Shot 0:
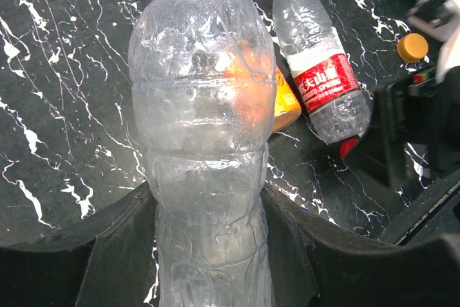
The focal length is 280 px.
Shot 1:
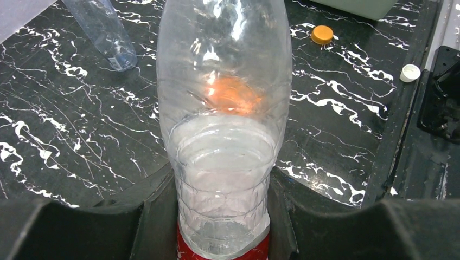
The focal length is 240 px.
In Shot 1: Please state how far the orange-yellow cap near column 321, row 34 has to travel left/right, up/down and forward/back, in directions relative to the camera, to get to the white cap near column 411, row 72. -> right by 15 cm, down by 8 cm and back by 3 cm
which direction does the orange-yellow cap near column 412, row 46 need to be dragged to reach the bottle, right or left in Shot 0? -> left
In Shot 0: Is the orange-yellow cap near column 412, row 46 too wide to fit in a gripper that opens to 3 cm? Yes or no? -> yes
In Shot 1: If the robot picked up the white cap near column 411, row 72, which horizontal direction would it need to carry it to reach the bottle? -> left
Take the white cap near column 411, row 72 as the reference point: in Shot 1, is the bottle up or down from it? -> up
